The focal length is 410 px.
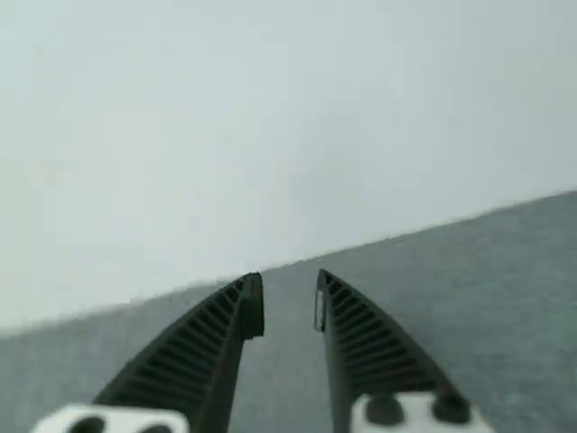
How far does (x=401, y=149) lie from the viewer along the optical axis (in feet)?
1.43

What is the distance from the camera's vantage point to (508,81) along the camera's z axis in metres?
0.41

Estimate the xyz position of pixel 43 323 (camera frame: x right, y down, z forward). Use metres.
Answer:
(-0.301, 0.132, 0.507)

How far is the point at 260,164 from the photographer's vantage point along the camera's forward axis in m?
0.42

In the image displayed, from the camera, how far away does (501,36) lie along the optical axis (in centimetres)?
37.8

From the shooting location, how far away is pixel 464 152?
0.46 meters

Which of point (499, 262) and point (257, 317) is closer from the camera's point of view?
point (257, 317)

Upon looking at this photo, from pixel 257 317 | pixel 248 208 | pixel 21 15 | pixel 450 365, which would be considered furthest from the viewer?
pixel 248 208

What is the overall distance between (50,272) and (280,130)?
1.031 ft

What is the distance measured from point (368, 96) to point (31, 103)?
0.984ft

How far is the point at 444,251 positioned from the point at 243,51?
0.32m

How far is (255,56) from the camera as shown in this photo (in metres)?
0.35

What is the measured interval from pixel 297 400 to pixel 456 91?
0.34 m

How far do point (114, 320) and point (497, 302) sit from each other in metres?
0.43

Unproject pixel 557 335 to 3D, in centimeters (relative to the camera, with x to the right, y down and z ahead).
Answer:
(26.0, 11.3, 39.1)

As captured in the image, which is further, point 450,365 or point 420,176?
point 420,176

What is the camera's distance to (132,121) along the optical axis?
0.37m

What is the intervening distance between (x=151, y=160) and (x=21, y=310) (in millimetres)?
279

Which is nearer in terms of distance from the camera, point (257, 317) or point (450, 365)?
point (257, 317)

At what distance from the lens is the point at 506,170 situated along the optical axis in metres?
0.49

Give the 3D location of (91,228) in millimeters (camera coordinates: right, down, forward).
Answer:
(-210, 12, 440)

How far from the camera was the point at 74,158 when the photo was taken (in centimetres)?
38.4

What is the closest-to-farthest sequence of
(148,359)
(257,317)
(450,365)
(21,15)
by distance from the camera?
1. (148,359)
2. (257,317)
3. (21,15)
4. (450,365)
